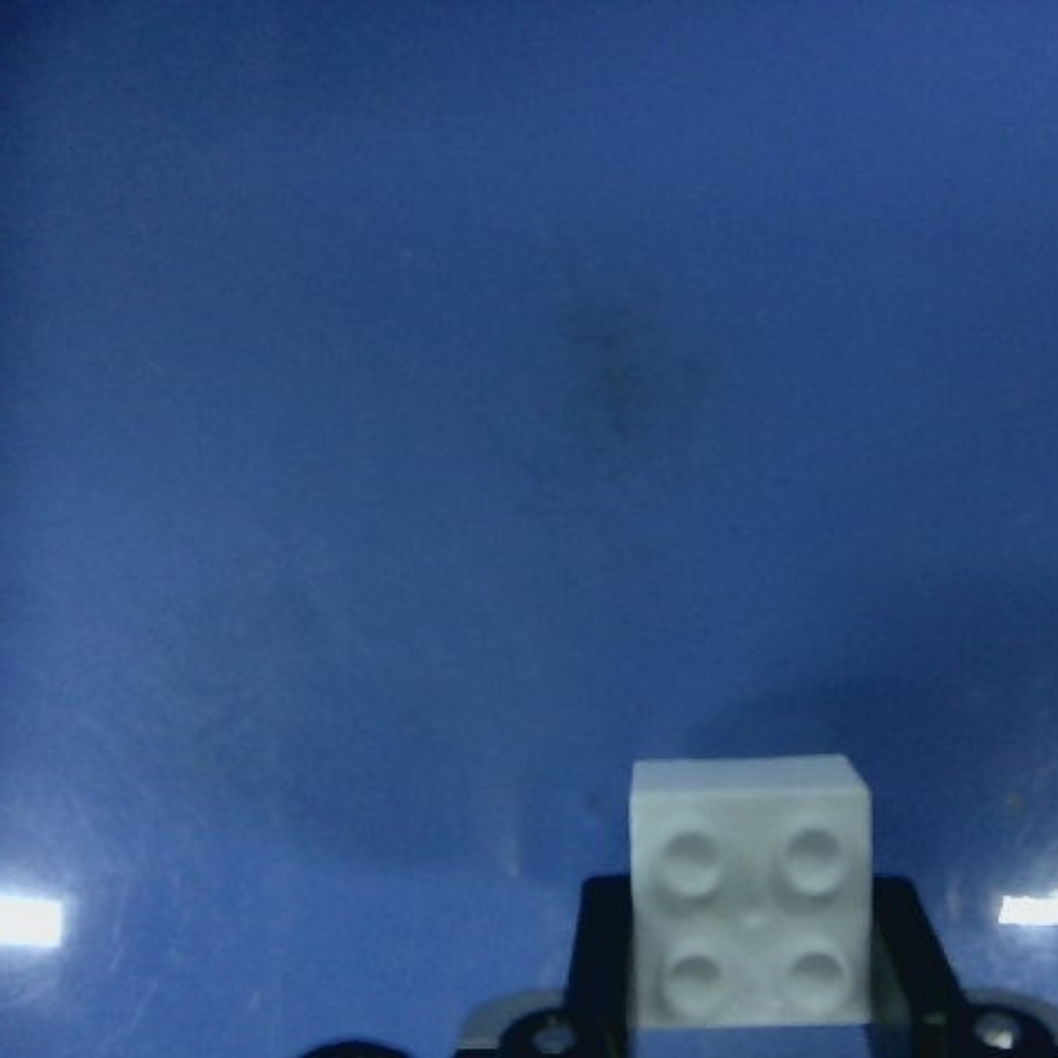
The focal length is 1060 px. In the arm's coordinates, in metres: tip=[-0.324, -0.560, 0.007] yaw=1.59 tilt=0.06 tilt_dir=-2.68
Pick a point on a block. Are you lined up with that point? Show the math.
Block: at (748, 846)
Spot straight below the gripper: (757, 931)
Gap right in the image ≈ -0.002 m
Gap up in the image ≈ 0.018 m
Image right, in the arm's axes = (cos(yaw), sin(yaw)) = (cos(1.59), sin(1.59)) = (-0.019, 1.000)
Image up, in the arm's axes = (-sin(yaw), cos(yaw)) = (-1.000, -0.019)
Move = gap right × image right + gap up × image up = -0.002 × (-0.019, 1.000) + 0.018 × (-1.000, -0.019) = (-0.018, -0.002) m
Target = tip + move = (-0.324, -0.560) + (-0.018, -0.002) = (-0.342, -0.562) m
Distance to move = √((-0.018)² + (-0.002)²) = 0.018 m
Lined up (within 0.02 m)? 0.018 < 0.02, so yes
